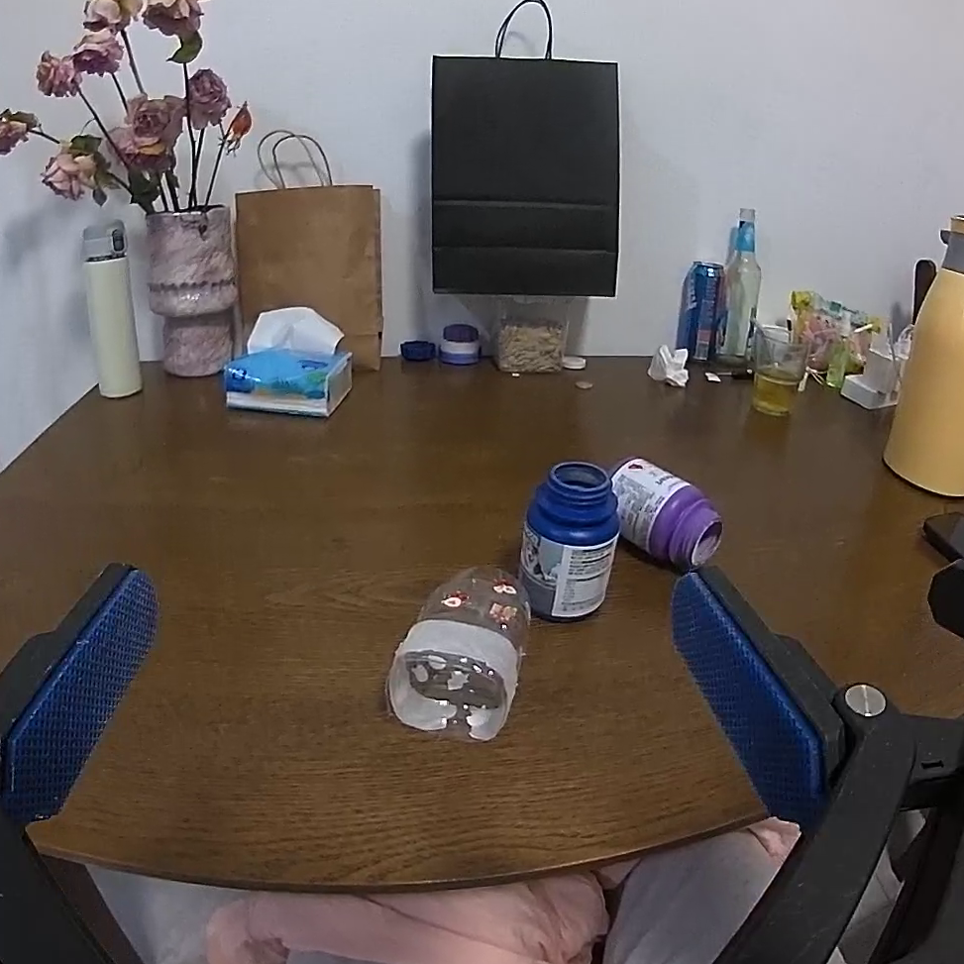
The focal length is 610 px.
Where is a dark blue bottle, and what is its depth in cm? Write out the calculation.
Location: (568, 542)
Edge pixels: (522, 534), (615, 548)
Size in pixels = sqrt((615 - 522)^2 + (548 - 534)^2) = 94 px
Real size: about 6.0 cm
Distance = focal length * real size / size in pixels = 610 * 6.0 / 94 = 38.9 cm
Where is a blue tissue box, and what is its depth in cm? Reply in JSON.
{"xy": [288, 378], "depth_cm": 69.8}
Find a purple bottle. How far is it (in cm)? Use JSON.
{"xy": [665, 510], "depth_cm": 41.9}
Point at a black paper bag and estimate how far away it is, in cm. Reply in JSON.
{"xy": [523, 175], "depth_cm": 75.0}
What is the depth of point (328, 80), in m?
0.80
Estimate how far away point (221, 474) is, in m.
0.57
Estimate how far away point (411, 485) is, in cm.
56.2
